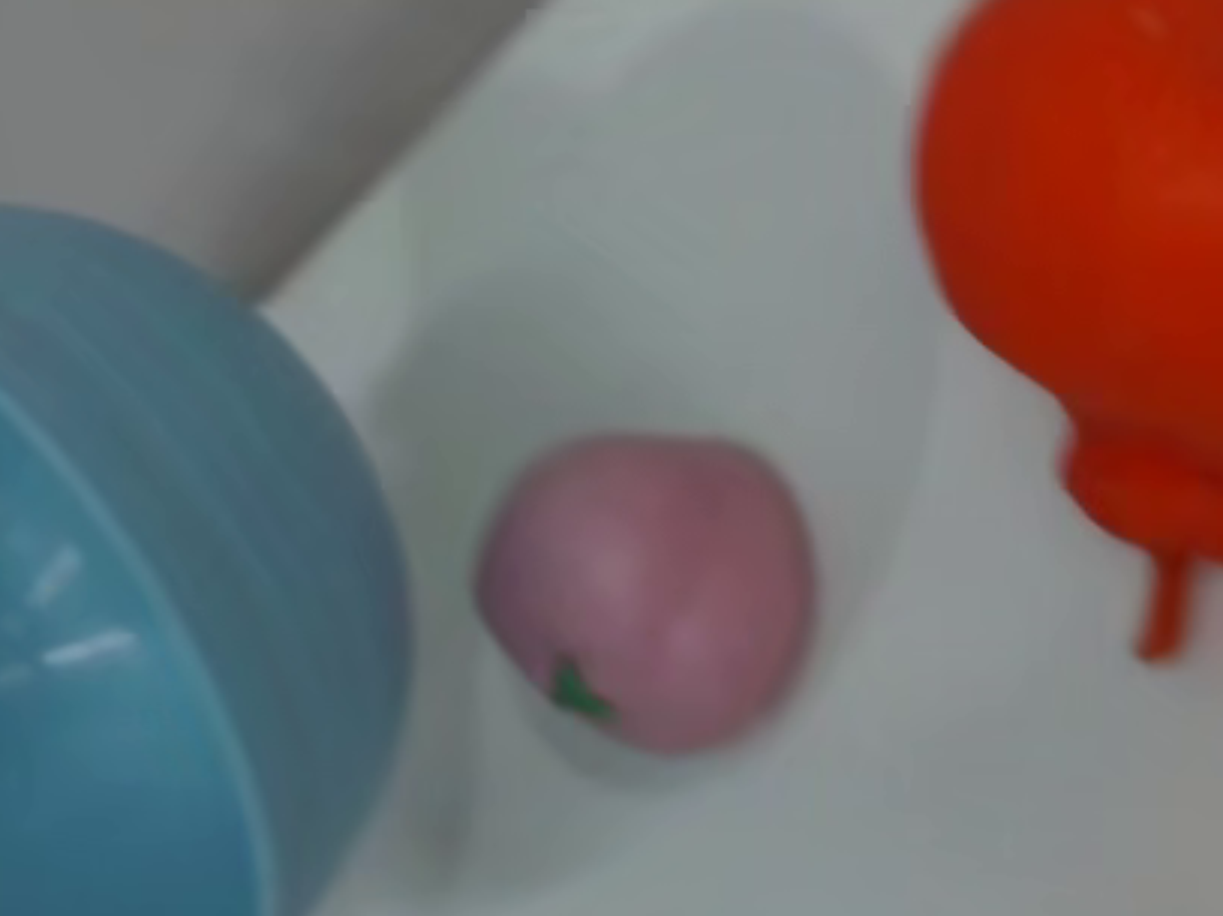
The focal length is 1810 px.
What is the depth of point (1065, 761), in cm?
28.0
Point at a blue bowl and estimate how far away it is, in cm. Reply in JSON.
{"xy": [100, 710], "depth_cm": 40.7}
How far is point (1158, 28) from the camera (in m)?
0.21
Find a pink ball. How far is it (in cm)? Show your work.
Pixel: (650, 581)
Edge pixels: (478, 585), (811, 603)
Span in the image = √((811 - 478)² + (603 - 585)²) = 333 px
Physical span ≈ 6.2 cm
Depth = focal length · physical span / span in the image = 1810 · 6.2 / 333 = 33.7 cm
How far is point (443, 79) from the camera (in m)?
0.50
